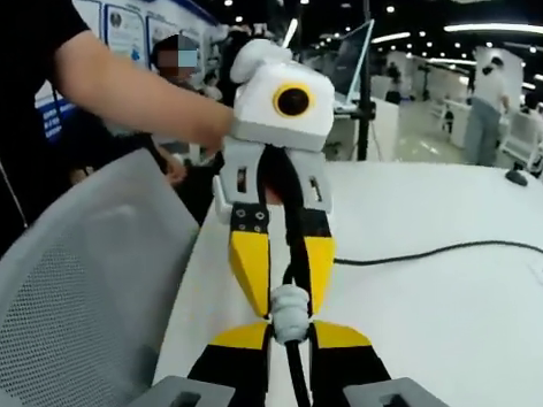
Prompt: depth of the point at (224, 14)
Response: Roughly 148.3 in

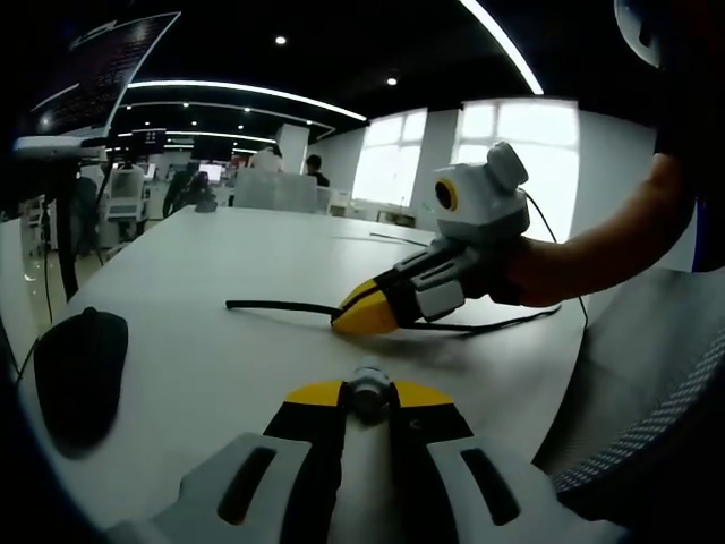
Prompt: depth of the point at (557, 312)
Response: Roughly 14.4 in

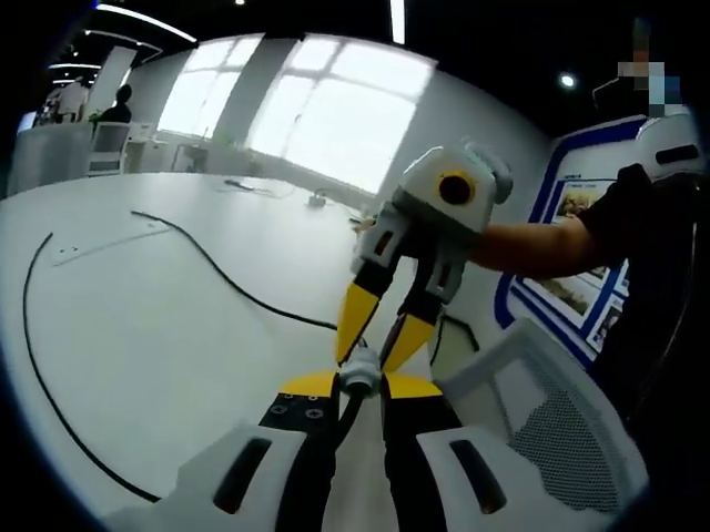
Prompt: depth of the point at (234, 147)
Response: Roughly 88.3 in

